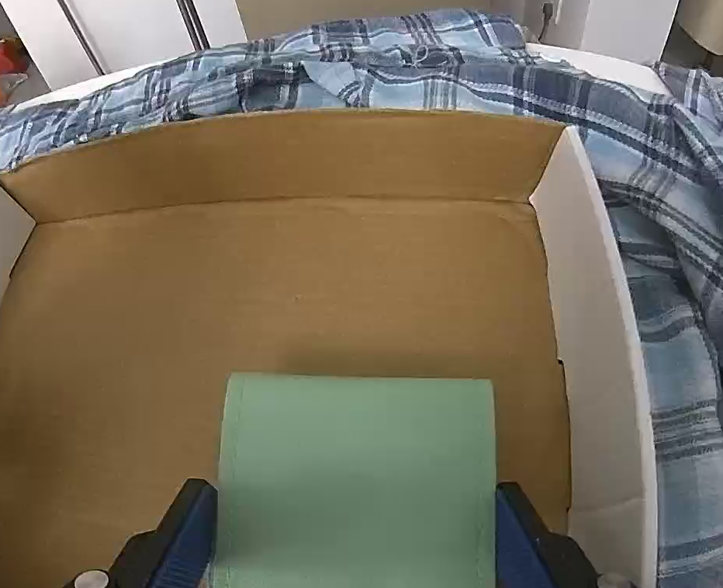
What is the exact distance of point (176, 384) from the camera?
0.479 feet

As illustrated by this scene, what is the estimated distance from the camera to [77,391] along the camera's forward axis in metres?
0.15

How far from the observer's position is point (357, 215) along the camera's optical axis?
6.90 inches

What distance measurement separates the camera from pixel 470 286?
157 millimetres

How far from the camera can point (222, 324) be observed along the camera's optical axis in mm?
156

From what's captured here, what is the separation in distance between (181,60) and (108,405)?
0.21 metres

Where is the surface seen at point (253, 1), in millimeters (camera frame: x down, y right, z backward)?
(-618, -215, -844)

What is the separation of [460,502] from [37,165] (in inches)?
7.99

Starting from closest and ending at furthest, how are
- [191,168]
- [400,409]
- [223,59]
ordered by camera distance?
[400,409] < [191,168] < [223,59]

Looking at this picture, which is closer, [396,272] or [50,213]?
[396,272]

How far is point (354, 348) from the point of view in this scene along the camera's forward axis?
0.485ft

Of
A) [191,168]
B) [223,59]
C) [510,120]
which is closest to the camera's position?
[510,120]

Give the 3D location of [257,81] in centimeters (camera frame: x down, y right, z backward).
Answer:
(-10.7, -5.0, -21.8)

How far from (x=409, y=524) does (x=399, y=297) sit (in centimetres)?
7.6

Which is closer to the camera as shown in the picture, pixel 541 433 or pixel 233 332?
pixel 541 433

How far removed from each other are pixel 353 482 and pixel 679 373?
0.11 metres

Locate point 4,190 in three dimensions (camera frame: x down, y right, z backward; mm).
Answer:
(-55, -164, -173)

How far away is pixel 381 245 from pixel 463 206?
36 millimetres

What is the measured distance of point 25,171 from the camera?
0.548ft

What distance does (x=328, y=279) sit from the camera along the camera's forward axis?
162 mm

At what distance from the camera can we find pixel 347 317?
154mm

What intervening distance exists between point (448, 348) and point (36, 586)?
16.1 cm

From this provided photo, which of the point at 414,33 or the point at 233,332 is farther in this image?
the point at 414,33
